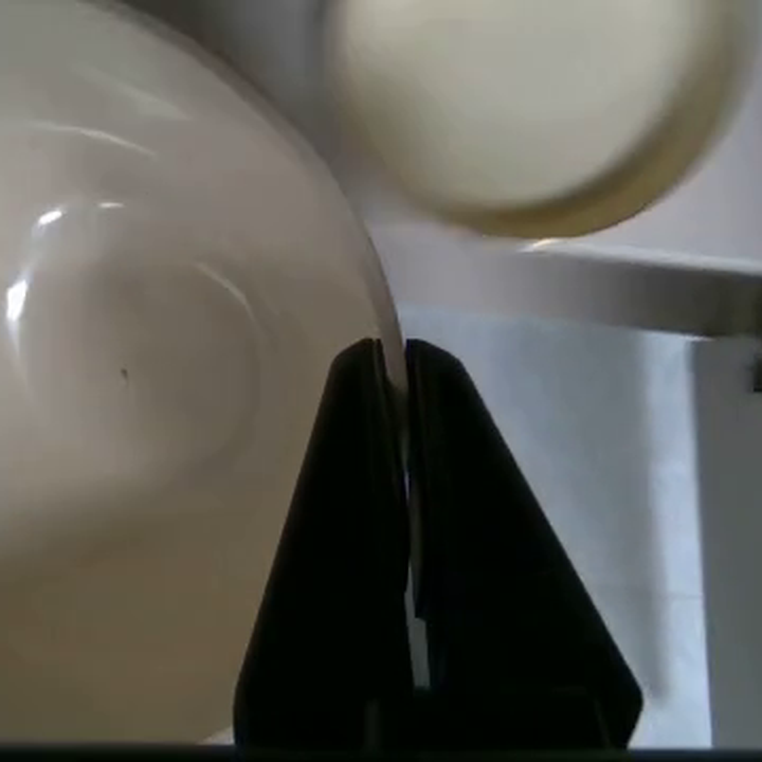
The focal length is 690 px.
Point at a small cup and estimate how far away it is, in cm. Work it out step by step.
Position in the image: (528, 106)
Endpoints: (341, 120), (729, 120)
Size in the image = 729 - 341 = 388 px
Real size ≈ 16.0 cm
Depth = focal length × real size / size in the image = 690 × 16.0 / 388 = 28.5 cm
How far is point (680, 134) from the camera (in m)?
0.288
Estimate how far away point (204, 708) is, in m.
0.150
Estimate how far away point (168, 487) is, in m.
0.186
